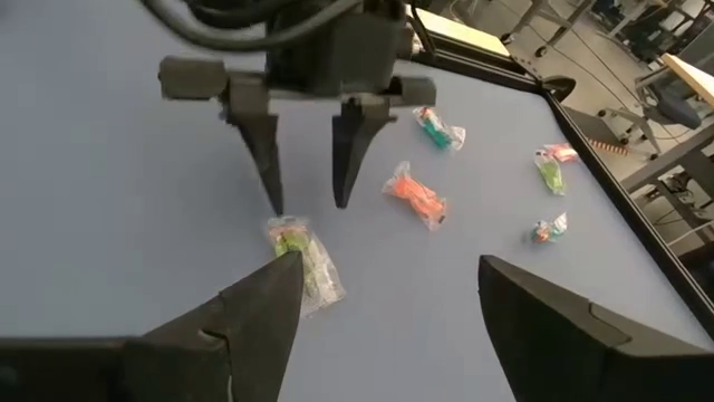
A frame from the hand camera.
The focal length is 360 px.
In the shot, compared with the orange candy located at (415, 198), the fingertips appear lower.
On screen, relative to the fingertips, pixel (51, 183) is higher.
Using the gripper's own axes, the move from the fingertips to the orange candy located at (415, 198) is 4cm to the right, 6cm down and 22cm forward.
